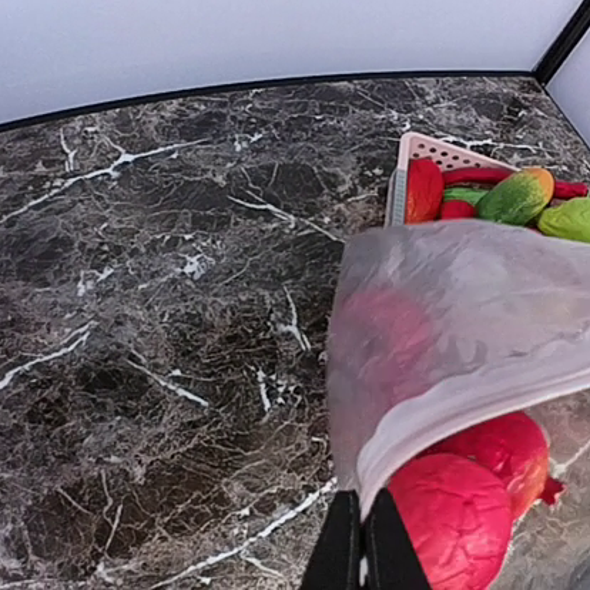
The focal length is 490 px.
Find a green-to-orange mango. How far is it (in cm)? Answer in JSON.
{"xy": [522, 197], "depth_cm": 48.7}
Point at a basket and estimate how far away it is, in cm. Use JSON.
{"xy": [416, 147], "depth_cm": 55.6}
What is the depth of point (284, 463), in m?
0.40
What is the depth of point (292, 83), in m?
0.65
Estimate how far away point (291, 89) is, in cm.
64.8
